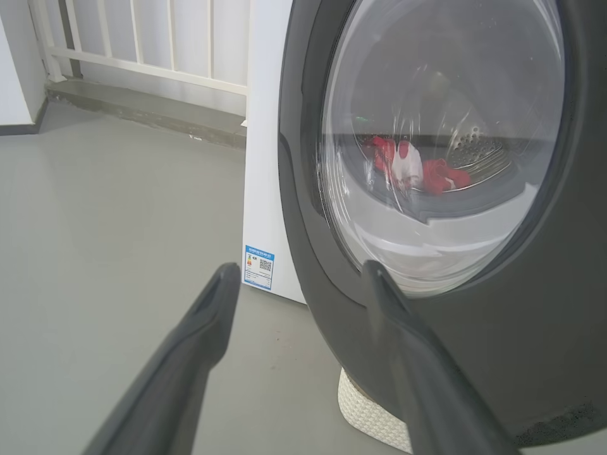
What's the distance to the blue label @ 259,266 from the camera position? It's 69 cm away.
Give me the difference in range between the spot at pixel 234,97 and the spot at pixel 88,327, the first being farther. Roughly 91 cm farther from the camera.
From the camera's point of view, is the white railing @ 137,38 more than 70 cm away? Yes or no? Yes
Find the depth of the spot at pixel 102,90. Roughly 162 cm.
